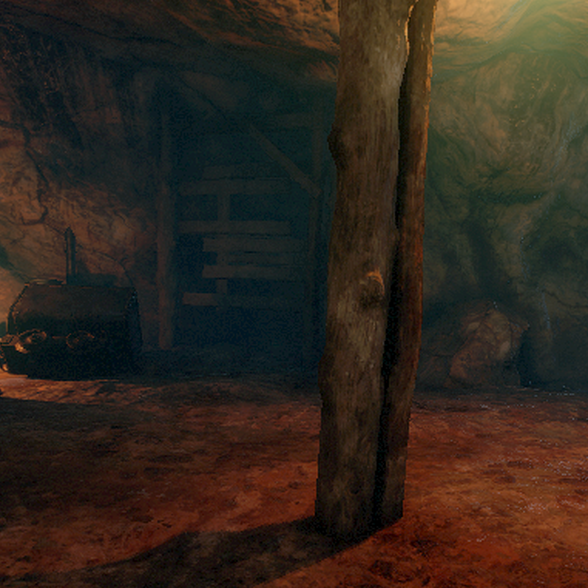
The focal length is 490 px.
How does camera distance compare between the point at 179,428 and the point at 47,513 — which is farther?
the point at 179,428

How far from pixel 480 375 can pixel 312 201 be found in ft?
13.0

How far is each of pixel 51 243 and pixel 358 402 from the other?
9.54m

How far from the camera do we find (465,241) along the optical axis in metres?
9.29

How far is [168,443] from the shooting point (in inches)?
164

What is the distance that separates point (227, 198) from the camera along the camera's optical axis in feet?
31.6

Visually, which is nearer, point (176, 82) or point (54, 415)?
point (54, 415)

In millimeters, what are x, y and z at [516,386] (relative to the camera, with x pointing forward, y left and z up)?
(6935, -3324, -1386)

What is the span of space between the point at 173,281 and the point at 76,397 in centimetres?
434

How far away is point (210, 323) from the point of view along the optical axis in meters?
11.1

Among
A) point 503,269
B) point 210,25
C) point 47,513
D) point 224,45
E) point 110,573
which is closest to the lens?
point 110,573

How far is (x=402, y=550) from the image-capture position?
240cm

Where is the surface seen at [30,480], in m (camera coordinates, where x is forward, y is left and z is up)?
(3.36, 1.76, -1.27)

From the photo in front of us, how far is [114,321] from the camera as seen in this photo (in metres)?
7.17

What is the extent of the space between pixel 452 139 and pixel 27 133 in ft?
25.0

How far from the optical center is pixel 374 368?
2.61m

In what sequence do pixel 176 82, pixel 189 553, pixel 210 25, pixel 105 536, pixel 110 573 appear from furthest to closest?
pixel 176 82
pixel 210 25
pixel 105 536
pixel 189 553
pixel 110 573

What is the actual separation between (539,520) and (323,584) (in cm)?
146

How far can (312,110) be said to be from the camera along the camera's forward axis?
8.63 meters

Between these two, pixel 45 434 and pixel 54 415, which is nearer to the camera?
pixel 45 434

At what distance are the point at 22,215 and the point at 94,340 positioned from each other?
483 cm

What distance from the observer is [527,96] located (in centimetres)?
762

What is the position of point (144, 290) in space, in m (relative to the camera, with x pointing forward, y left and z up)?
(11.00, 3.11, -0.03)
